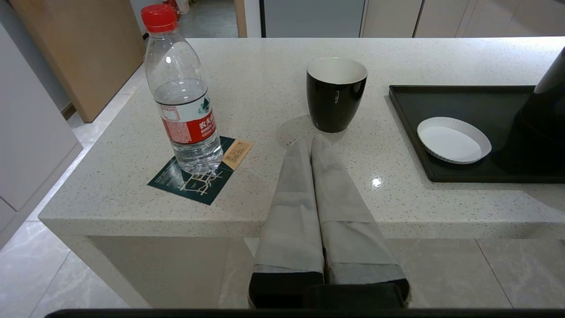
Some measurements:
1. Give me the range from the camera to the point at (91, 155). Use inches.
16.7
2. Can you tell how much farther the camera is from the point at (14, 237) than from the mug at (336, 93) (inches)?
31.4
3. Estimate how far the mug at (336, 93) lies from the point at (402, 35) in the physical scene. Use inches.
68.2
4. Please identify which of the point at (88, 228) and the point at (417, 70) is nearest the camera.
point at (88, 228)
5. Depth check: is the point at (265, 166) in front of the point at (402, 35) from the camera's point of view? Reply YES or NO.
YES
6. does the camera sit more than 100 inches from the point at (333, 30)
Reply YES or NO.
NO
